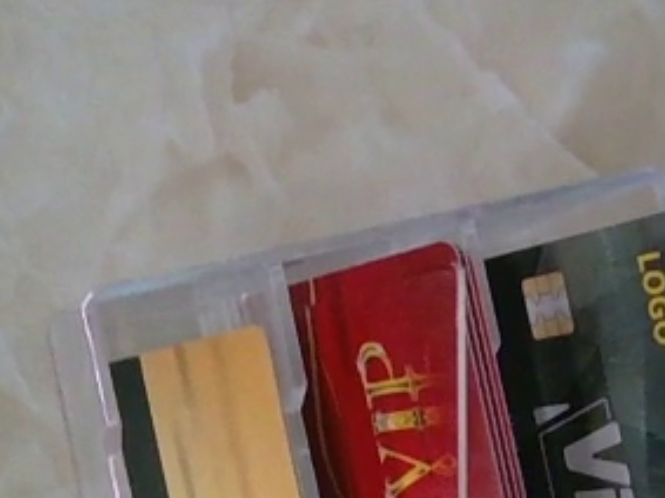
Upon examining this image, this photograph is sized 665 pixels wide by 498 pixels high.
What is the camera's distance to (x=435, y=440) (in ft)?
0.50

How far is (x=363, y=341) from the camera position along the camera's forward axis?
0.527 ft

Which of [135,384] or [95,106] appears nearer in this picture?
[135,384]

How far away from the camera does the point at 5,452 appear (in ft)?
0.67

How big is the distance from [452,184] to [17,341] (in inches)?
3.98

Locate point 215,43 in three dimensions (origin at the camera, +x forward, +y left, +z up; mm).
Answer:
(216, 26, 46)

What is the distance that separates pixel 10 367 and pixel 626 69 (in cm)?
15.5

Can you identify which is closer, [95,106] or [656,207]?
[656,207]

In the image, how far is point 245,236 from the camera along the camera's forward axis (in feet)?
0.69

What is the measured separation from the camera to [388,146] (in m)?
0.21

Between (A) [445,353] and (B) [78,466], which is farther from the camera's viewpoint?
(B) [78,466]

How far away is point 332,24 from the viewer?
8.54 inches

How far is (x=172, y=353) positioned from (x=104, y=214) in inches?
1.83

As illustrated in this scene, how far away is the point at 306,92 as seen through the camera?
0.705 feet

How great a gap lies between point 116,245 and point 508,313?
92 millimetres

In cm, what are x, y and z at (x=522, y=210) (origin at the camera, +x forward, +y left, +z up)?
(15.9, -3.3, 0.7)

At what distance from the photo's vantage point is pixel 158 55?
0.706ft
